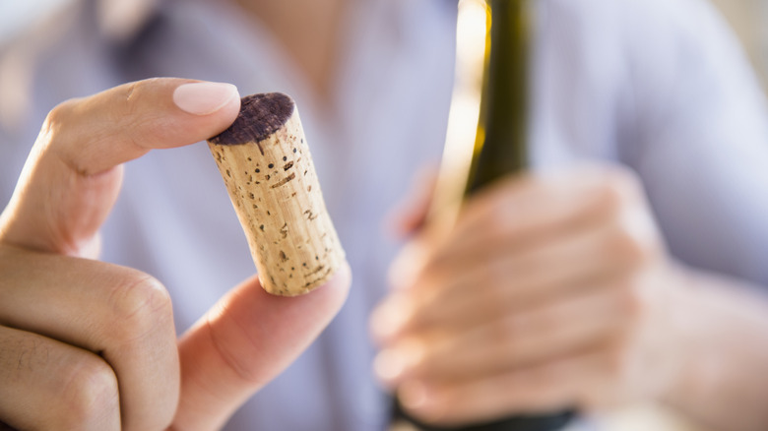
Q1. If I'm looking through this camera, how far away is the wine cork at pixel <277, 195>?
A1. 15.9 centimetres

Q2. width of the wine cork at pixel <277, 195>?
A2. 2.1 centimetres

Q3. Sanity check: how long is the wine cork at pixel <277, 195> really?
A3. 4.9 centimetres

